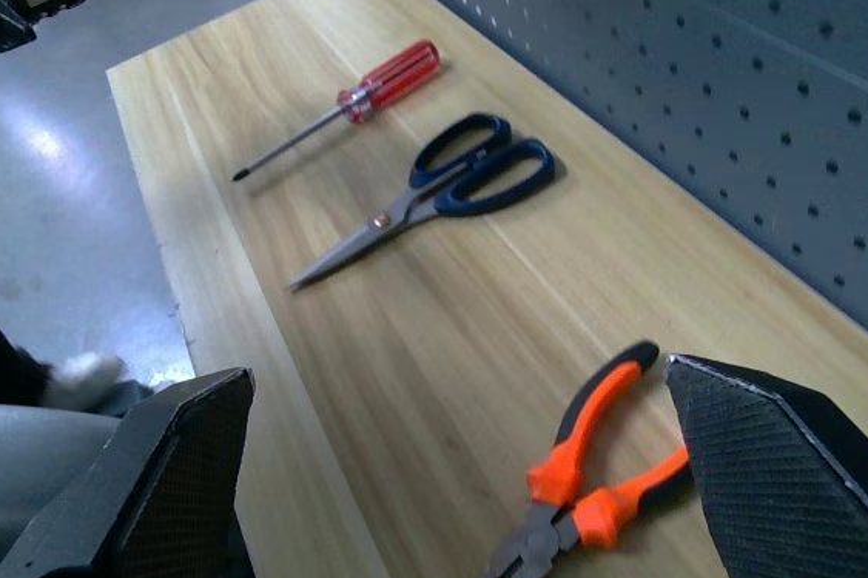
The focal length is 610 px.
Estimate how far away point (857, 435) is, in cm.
7.0
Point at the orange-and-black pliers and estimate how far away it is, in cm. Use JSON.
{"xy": [561, 521], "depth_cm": 24.2}
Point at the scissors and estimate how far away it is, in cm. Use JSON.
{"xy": [438, 191], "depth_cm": 37.2}
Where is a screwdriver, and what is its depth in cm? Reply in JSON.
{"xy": [415, 67], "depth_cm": 44.6}
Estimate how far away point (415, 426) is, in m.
0.287
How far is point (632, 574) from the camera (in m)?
0.229
